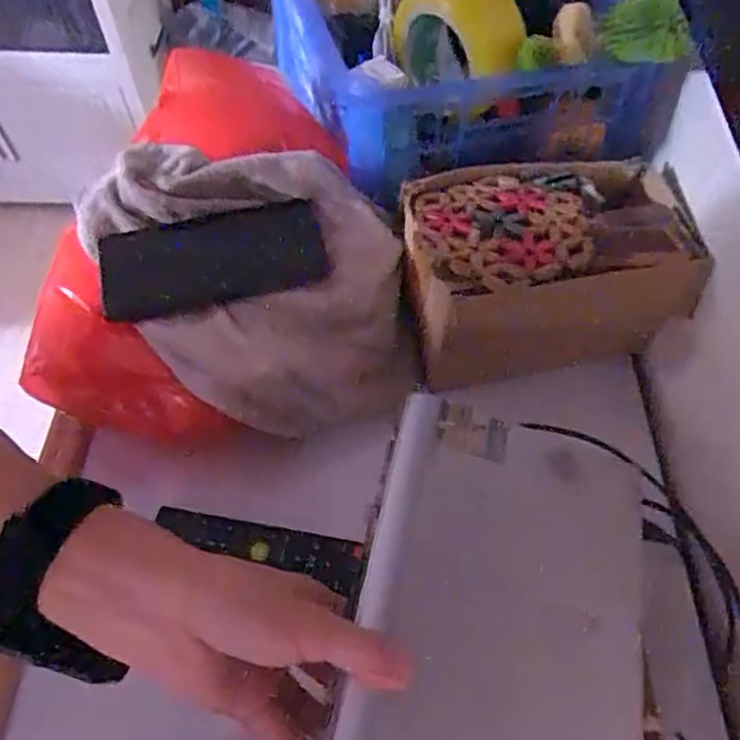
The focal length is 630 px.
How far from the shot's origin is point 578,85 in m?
0.527

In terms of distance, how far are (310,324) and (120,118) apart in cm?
138.4

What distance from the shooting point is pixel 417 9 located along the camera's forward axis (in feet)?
1.661

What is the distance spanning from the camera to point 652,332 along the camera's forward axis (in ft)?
1.656

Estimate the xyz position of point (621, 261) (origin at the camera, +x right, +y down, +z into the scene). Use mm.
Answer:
(179, -77, 438)

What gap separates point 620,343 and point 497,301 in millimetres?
149

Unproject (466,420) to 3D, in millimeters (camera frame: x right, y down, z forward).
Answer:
(59, 30, 377)

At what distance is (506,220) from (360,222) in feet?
0.392

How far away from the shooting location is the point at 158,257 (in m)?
0.484

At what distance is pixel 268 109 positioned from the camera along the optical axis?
1.855 feet

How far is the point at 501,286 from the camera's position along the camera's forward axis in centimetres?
42.4

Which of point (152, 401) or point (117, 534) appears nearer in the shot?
point (117, 534)

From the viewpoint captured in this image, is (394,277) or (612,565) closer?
(612,565)

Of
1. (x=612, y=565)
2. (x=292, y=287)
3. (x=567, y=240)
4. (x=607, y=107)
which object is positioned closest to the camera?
(x=612, y=565)

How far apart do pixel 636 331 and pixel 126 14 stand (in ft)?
4.960

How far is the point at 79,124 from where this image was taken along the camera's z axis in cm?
159.2

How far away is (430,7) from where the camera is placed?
1.615 feet

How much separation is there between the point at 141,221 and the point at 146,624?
12.77 inches

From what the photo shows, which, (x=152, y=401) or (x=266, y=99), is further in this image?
(x=266, y=99)

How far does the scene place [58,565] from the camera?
27.0cm

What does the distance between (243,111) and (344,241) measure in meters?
0.172

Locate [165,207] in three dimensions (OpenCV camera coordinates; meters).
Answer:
(-0.155, -0.124, 0.488)

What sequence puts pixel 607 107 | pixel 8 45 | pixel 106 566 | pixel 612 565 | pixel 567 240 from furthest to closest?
pixel 8 45
pixel 607 107
pixel 567 240
pixel 612 565
pixel 106 566
